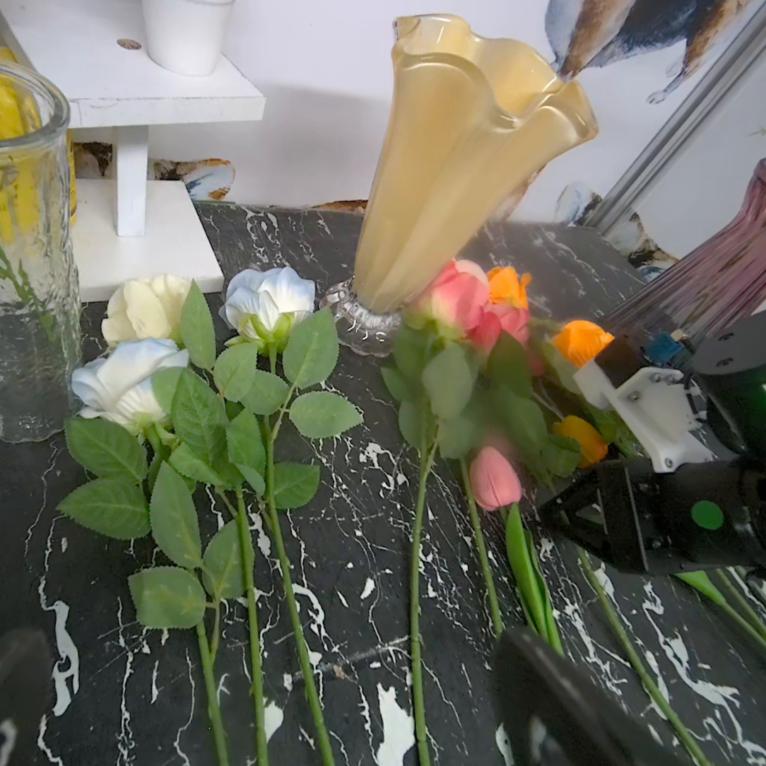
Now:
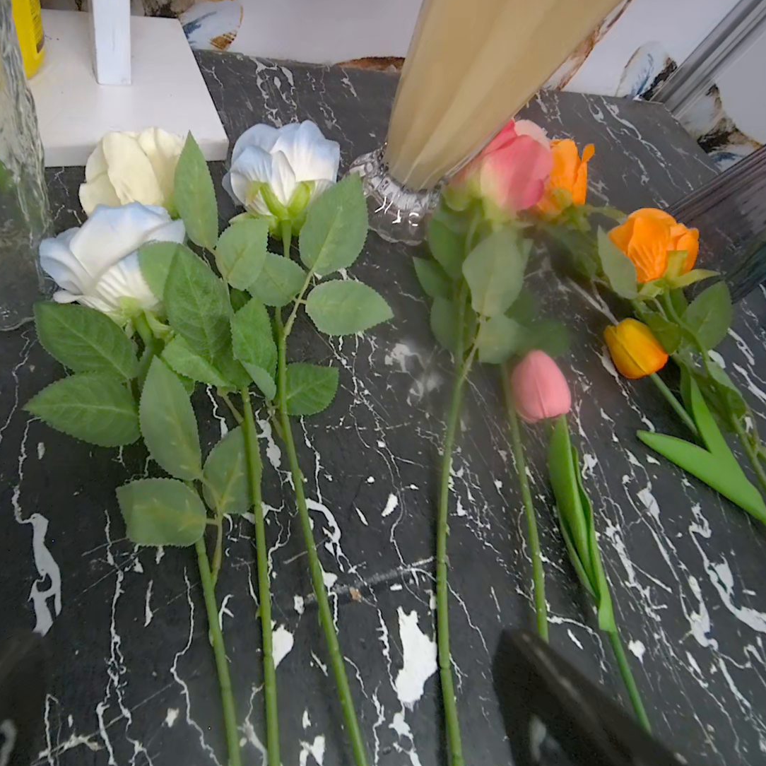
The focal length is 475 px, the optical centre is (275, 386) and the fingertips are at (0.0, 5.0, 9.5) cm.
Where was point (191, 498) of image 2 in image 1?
[193, 584]
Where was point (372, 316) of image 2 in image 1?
[346, 422]
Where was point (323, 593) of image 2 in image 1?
[309, 671]
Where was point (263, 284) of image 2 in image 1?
[254, 396]
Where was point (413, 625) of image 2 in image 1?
[392, 700]
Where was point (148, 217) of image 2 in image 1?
[159, 349]
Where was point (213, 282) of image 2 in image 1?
[211, 397]
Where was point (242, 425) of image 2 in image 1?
[236, 519]
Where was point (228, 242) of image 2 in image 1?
[224, 362]
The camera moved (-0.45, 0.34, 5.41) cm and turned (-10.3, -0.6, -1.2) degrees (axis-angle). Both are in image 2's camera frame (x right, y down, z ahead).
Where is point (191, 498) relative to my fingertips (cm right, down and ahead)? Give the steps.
Same point in image 1: (193, 584)
Lens distortion: small, but non-square pixels can throw off triangulation
Estimated depth: about 23.9 cm
Right of the camera: about -4.2 cm
Down from the camera: about 5.3 cm
From the fingertips = (right, down, depth) - fingertips = (-4.2, 5.3, 23.9) - (0.0, 5.0, 9.5) = (-4.2, 0.3, 14.4) cm
Between the fingers? no
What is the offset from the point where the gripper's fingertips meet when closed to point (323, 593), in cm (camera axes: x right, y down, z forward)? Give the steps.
Same point in image 1: (309, 671)
Lens distortion: small, but non-square pixels can throw off triangulation
Estimated depth: about 23.7 cm
Right of the camera: about 2.4 cm
Down from the camera: about 9.7 cm
From the fingertips = (right, down, depth) - fingertips = (2.4, 9.7, 23.7) - (0.0, 5.0, 9.5) = (2.4, 4.7, 14.2) cm
Between the fingers? no
